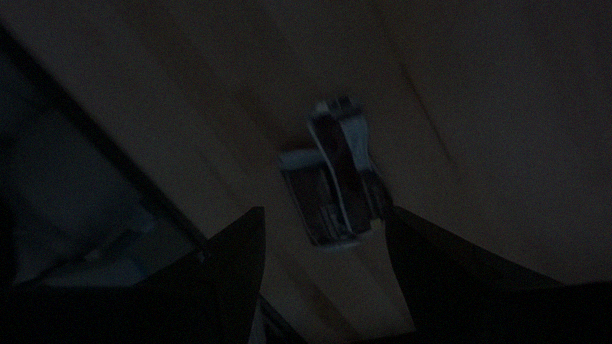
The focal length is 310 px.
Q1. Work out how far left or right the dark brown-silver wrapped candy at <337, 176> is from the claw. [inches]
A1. Right by 0.3 inches

